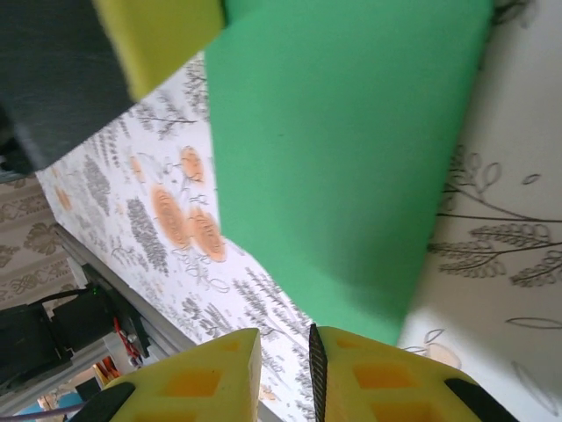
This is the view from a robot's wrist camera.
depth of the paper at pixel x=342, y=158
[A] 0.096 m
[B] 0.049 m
A
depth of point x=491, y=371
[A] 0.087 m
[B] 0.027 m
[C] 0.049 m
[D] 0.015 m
A
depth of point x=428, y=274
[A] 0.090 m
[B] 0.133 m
A
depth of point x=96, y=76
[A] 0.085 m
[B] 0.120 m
A
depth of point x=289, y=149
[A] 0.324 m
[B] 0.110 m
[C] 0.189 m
B
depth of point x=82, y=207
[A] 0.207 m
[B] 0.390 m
B
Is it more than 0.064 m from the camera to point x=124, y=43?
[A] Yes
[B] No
A
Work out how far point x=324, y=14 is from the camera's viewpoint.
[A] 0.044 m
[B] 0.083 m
B
